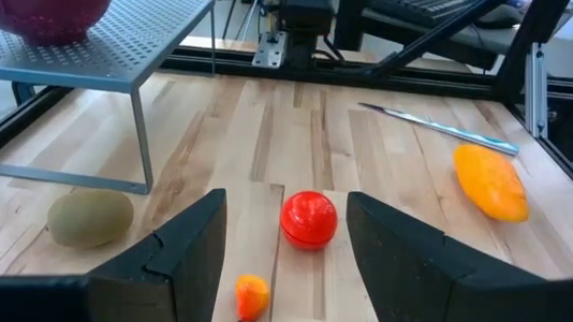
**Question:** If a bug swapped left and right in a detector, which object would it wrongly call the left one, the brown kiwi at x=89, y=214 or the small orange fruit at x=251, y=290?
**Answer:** the small orange fruit

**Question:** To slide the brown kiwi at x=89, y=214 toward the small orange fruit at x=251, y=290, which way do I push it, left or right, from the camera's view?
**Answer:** right

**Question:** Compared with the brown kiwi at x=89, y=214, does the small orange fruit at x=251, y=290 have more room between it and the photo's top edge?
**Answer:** yes

